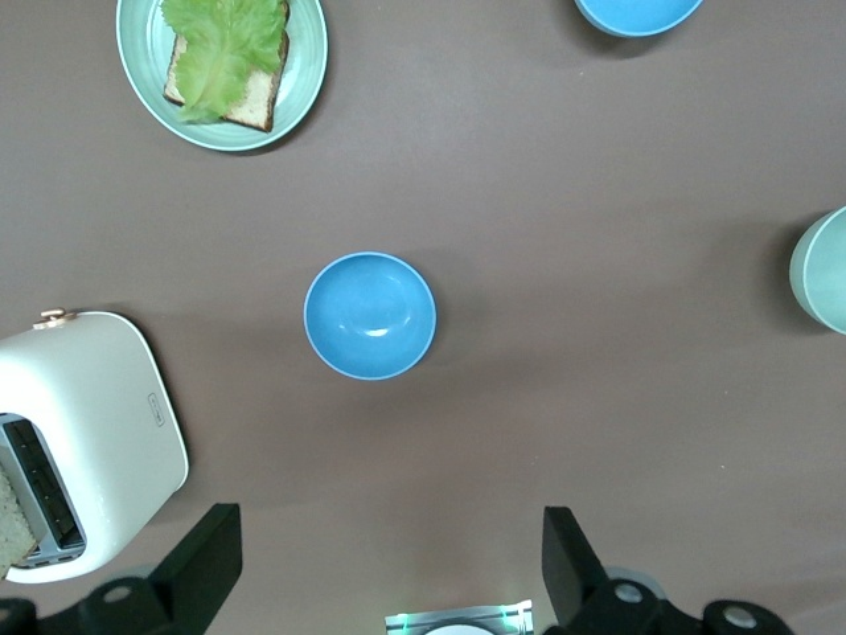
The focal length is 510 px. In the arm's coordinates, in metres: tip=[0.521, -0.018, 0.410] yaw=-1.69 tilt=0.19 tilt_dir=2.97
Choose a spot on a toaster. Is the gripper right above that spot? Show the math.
Toaster: pixel (93, 446)
Going straight down, the gripper lands at: (420, 283)
Error right in the image ≈ -0.296 m
Error up in the image ≈ -0.120 m
Image right, in the arm's axes = (cos(yaw), sin(yaw)) = (cos(-1.69), sin(-1.69)) = (-0.119, -0.993)
Image up, in the arm's axes = (-sin(yaw), cos(yaw)) = (0.993, -0.119)
Move = error right · image right + error up · image up = -0.296 · (-0.119, -0.993) + (-0.120) · (0.993, -0.119) = (-0.084, 0.308) m
Target = tip + move = (0.521, -0.018) + (-0.084, 0.308) = (0.437, 0.290) m
Distance to move = √((-0.084)² + 0.308²) = 0.319 m
Lined up (within 0.02 m)? 0.319 ≥ 0.02, so no
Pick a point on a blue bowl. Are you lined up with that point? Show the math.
Blue bowl: pixel (368, 311)
Going straight down, the gripper lands at: (420, 283)
Error right in the image ≈ -0.058 m
Error up in the image ≈ -0.035 m
Image right, in the arm's axes = (cos(yaw), sin(yaw)) = (cos(-1.69), sin(-1.69)) = (-0.119, -0.993)
Image up, in the arm's axes = (-sin(yaw), cos(yaw)) = (0.993, -0.119)
Move = error right · image right + error up · image up = -0.058 · (-0.119, -0.993) + (-0.035) · (0.993, -0.119) = (-0.028, 0.062) m
Target = tip + move = (0.521, -0.018) + (-0.028, 0.062) = (0.493, 0.044) m
Distance to move = √((-0.028)² + 0.062²) = 0.068 m
Lined up (within 0.02 m)? 0.068 ≥ 0.02, so no
